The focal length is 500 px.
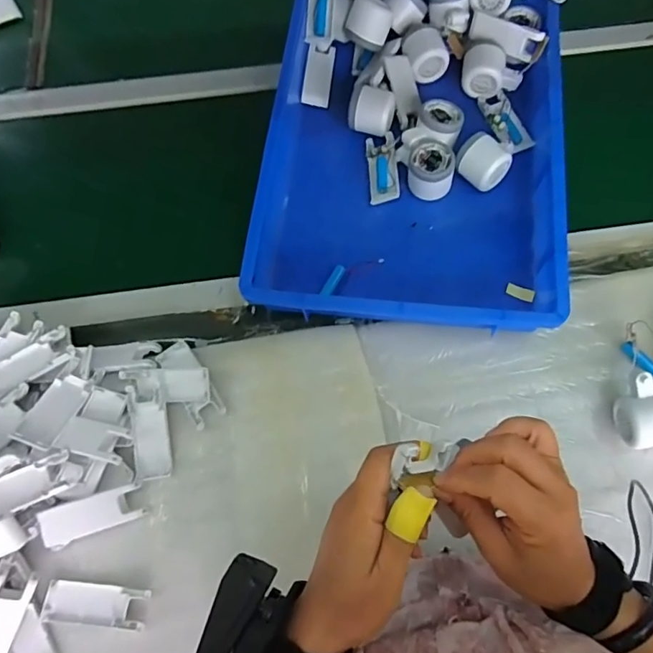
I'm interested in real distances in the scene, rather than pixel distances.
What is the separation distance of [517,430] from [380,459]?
96 mm

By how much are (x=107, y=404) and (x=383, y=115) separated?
1.608 feet

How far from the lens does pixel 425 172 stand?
2.055ft

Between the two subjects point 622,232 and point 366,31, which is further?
point 366,31

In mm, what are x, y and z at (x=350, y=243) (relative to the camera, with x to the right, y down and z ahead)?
(33, -107, 649)

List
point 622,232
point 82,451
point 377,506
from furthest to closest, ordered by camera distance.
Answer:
1. point 622,232
2. point 82,451
3. point 377,506

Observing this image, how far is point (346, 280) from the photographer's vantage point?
0.621 meters

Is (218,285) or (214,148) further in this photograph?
(214,148)

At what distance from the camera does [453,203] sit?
648 mm

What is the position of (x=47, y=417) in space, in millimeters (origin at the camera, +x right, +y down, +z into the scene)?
(-292, 97, 555)

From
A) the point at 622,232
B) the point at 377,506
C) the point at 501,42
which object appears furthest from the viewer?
the point at 501,42

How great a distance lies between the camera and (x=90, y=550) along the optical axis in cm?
54.7

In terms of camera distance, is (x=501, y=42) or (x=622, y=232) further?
(x=501, y=42)

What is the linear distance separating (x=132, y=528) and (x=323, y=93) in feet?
2.010

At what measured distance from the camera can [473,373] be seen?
57.9cm

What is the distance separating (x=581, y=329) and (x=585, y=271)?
82 millimetres

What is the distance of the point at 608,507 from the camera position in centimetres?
50.7

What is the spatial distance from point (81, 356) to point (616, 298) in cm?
63.0

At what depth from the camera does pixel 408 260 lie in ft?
2.079

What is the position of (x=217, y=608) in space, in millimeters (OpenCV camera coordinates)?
(-64, 170, 304)

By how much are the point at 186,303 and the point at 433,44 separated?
498mm

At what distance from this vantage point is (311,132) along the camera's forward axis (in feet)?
2.344

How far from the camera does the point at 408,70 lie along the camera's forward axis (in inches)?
27.32
